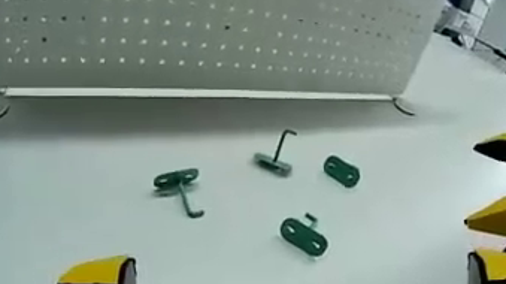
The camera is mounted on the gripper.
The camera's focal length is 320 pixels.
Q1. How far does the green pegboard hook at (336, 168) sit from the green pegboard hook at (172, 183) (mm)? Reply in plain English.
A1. The actual distance between the green pegboard hook at (172, 183) and the green pegboard hook at (336, 168) is close to 183 mm.

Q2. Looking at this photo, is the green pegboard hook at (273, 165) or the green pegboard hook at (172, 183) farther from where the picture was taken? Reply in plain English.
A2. Given the green pegboard hook at (273, 165) and the green pegboard hook at (172, 183), the farther one from the lens is the green pegboard hook at (273, 165).

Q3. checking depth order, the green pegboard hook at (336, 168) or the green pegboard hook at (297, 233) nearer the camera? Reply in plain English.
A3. In this photo, of the green pegboard hook at (336, 168) and the green pegboard hook at (297, 233), the one closer to the camera is the green pegboard hook at (297, 233).

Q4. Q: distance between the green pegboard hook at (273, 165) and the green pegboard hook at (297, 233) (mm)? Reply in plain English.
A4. The real-world distance between the green pegboard hook at (273, 165) and the green pegboard hook at (297, 233) is approximately 95 mm.

